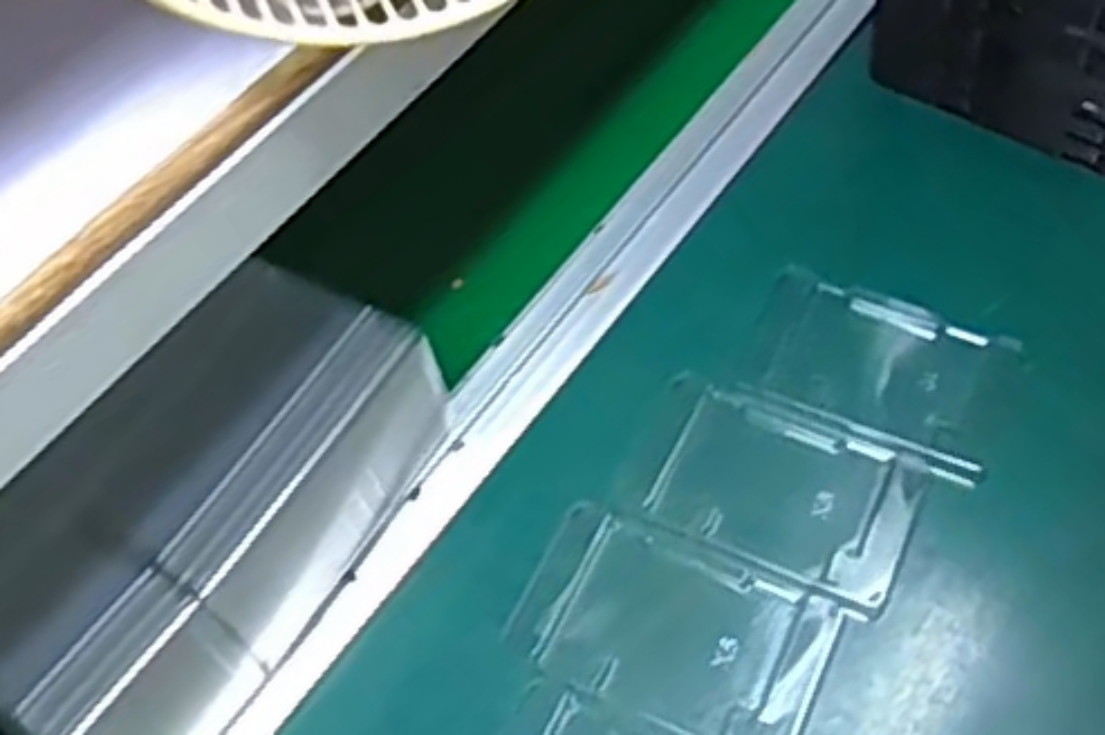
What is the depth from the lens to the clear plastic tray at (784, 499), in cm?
57.1
